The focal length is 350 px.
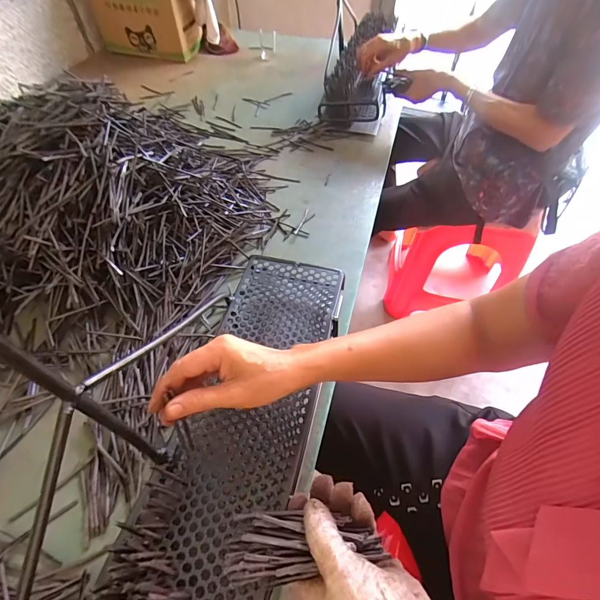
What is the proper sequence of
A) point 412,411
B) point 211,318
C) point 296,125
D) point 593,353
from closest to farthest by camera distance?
point 593,353
point 412,411
point 211,318
point 296,125

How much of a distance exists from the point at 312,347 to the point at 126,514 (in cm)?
29.3

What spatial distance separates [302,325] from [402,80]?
0.69m

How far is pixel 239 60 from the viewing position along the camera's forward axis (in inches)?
49.02

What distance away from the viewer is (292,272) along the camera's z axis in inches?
19.99

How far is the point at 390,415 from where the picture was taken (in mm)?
481

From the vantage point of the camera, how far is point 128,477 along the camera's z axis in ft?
1.38

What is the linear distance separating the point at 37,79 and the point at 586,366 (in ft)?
4.94

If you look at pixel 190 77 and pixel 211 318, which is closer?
pixel 211 318

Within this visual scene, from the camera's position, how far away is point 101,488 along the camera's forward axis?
16.38 inches

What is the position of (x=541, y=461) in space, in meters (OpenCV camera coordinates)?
(0.170, 0.114, 0.243)

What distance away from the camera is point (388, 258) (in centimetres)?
150.1

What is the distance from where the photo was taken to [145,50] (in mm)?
1199

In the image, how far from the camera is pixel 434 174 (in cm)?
87.1

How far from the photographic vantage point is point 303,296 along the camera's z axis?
48.8 cm

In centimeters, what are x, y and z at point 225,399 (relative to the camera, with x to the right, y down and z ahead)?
(-6.4, 8.6, 30.4)

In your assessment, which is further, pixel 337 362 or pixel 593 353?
pixel 337 362

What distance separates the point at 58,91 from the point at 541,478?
842 mm

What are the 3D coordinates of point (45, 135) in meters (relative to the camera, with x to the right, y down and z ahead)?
(-0.386, -0.251, 0.536)

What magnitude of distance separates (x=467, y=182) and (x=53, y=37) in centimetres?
133.6

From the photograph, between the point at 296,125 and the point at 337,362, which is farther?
the point at 296,125

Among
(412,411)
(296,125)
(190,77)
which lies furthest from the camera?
(190,77)

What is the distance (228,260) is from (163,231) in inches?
4.59
